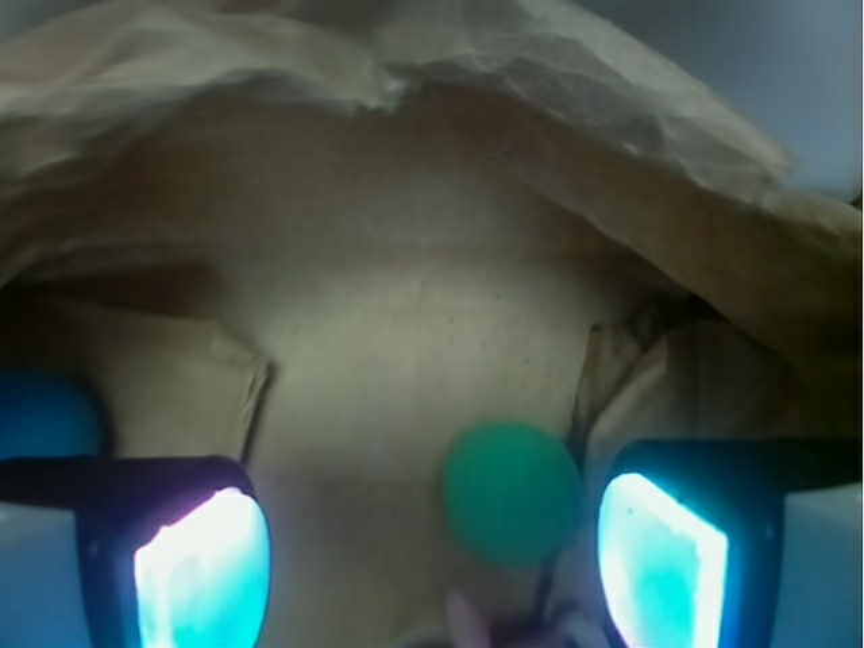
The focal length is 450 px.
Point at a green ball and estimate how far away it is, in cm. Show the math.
Position in the image: (510, 478)
Edge pixels: (511, 423), (511, 564)
Apparent size = 564 − 423 = 141 px
Actual size ≈ 3.9 cm
Distance = focal length × actual size / apparent size = 450 × 3.9 / 141 = 12.4 cm
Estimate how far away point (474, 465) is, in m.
0.125
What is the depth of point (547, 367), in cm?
14.7
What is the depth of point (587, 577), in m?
0.137
